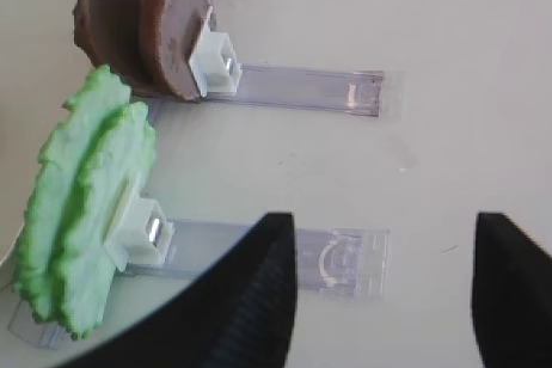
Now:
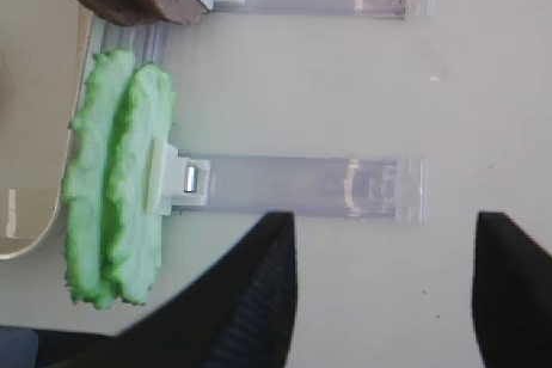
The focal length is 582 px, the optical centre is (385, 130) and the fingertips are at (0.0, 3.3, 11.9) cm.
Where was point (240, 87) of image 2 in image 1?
[219, 164]
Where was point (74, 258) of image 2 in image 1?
[27, 243]
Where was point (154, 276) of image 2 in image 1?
[92, 327]
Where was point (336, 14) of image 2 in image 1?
[316, 110]
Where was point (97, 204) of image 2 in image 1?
[60, 195]
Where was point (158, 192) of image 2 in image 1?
[120, 223]
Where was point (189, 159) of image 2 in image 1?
[157, 204]
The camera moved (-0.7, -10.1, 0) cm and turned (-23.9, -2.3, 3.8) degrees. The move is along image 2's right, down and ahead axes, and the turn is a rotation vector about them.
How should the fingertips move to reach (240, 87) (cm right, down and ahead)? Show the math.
In image 1: (219, 164)
Lens distortion: small
Without the rotation = (219, 164) rotated by (23.9, 2.3, -3.8) degrees = (229, -76)
Shift in y = -76 - 87 = -163 px
Pixels from centre = -76 - 130 = -206 px
Depth = (focal length * move down - pixels from centre * move ahead) / shift = (582 * (-10.1) - (-206) * 0) / (-163) = (-5878.2 - 0) / (-163) = -5878.2 / (-163) = 36.1 cm
Right of the camera = (x - centre x) * depth / focal length = (240 - 385) * 36.1 / 582 = -9.0 cm
Down from the camera = (y - centre y) * depth / focal length = (87 - 130) * 36.1 / 582 = -2.7 cm
From the fingertips = (right, down, depth) - fingertips = (-9.0, -2.7, 36.1) - (0.0, 3.3, 11.9) = (-9.0, -6.0, 24.2) cm
Is that point where the fingertips would close? no
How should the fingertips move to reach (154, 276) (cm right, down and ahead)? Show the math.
In image 1: (92, 327)
Lens distortion: small
Without the rotation = (92, 327) rotated by (23.9, 2.3, -3.8) degrees = (141, 93)
Shift in y = 93 - 276 = -183 px
Pixels from centre = 93 - 130 = -37 px
Depth = (focal length * move down - pixels from centre * move ahead) / shift = (582 * (-10.1) - (-37) * 0) / (-183) = (-5878.2 - 0) / (-183) = -5878.2 / (-183) = 32.1 cm
Right of the camera ~ -12.6 cm
Down from the camera ~ 8.0 cm
From the fingertips = (right, down, depth) - fingertips = (-12.6, 8.0, 32.1) - (0.0, 3.3, 11.9) = (-12.6, 4.7, 20.2) cm
Is that point where the fingertips would close? no
